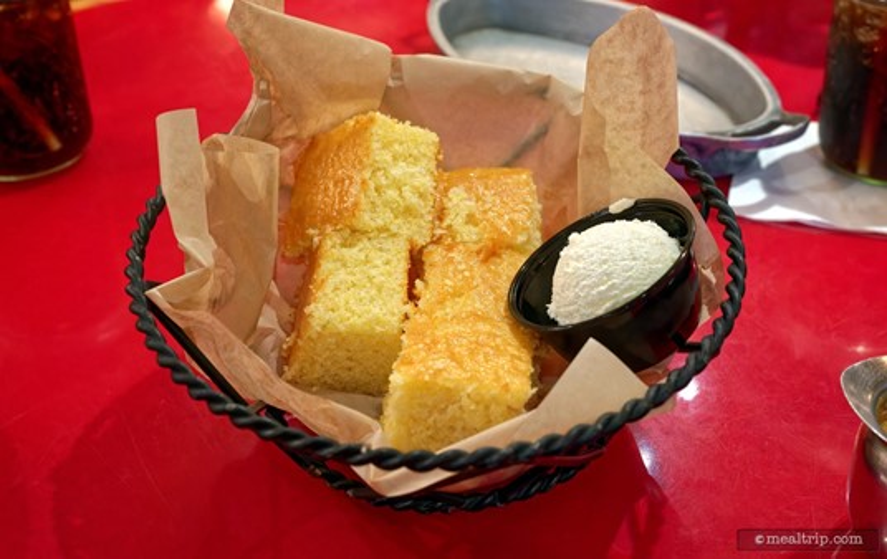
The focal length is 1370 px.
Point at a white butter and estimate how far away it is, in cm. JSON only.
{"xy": [608, 268], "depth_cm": 51.5}
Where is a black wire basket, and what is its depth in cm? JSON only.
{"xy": [479, 462], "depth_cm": 43.2}
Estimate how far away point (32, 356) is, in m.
0.59
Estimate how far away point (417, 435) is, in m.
0.51
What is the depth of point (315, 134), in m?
0.61
